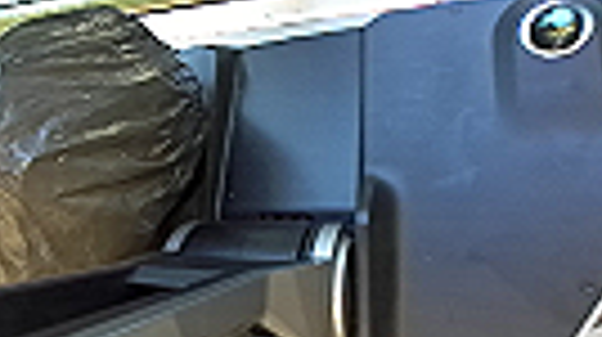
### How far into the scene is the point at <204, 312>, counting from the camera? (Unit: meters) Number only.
0.198

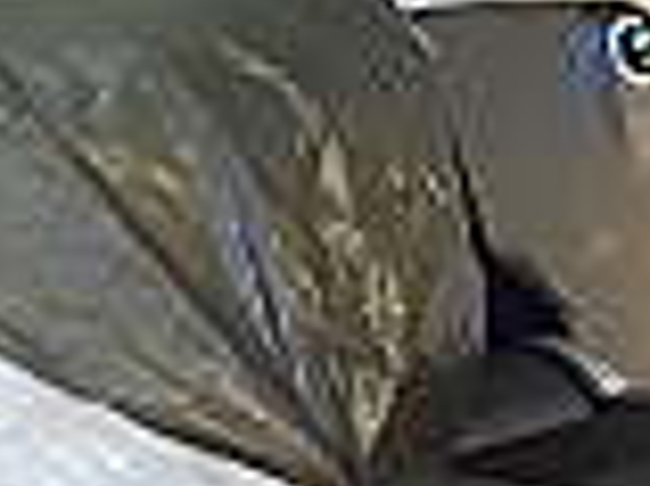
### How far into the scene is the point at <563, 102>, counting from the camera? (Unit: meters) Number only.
0.595

